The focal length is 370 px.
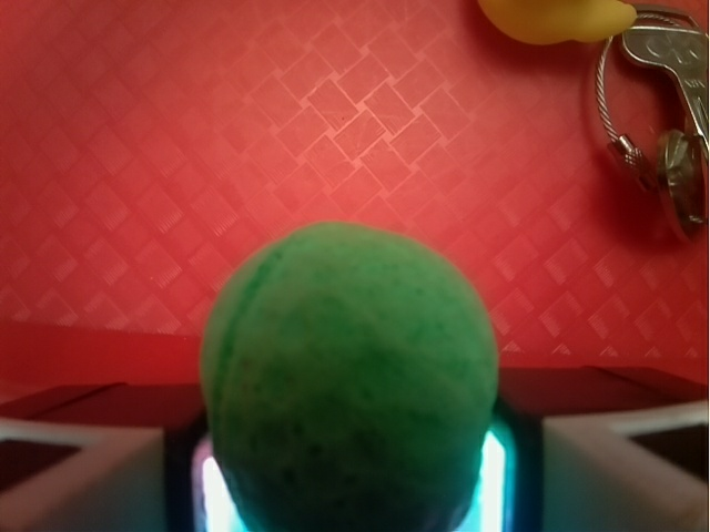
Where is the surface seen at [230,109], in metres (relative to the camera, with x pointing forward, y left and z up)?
(0.074, 0.022, 0.033)

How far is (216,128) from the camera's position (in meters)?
0.074

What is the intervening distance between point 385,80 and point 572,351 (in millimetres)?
72

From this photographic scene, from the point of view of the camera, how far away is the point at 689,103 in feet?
0.223

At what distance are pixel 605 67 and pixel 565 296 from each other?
0.051 meters

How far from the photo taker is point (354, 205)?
0.076 meters

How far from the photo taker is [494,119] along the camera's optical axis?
0.076 meters

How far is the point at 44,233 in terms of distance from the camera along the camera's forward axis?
0.241 ft

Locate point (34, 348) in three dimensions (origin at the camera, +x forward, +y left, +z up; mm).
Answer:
(74, 65, -17)

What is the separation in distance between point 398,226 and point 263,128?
0.034 meters

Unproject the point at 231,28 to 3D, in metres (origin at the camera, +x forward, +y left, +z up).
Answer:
(0.073, 0.022, 0.051)

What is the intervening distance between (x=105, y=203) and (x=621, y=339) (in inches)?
4.62

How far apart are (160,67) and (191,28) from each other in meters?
0.010

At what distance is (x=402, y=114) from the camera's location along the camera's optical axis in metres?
0.075

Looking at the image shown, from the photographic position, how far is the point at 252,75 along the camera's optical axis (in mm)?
74

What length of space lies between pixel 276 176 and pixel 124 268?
37 mm

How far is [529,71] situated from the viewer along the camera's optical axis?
0.076m

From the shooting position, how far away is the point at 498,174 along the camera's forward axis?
0.251 ft
